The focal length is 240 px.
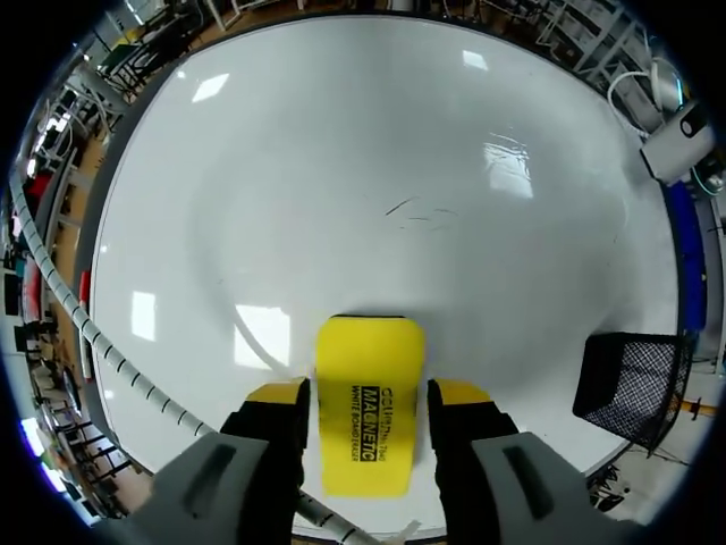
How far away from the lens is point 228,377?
0.126 m

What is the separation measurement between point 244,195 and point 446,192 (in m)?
0.134

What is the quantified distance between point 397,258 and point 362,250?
20 millimetres

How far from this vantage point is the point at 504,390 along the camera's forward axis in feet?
0.413

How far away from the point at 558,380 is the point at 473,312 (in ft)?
0.326

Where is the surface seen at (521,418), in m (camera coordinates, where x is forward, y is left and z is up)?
(0.123, -0.108, -0.100)

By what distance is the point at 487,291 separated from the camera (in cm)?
13.3

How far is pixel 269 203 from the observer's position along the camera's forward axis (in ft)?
0.456

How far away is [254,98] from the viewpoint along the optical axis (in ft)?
0.498

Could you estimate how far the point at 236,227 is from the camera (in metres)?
0.137

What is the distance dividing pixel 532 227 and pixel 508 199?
0.027 meters

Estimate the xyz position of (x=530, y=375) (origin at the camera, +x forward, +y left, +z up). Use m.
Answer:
(0.127, -0.110, -0.067)

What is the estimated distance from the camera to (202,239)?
0.137 metres

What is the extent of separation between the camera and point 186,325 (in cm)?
13.0

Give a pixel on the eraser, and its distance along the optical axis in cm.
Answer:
(365, 409), 9.0 cm
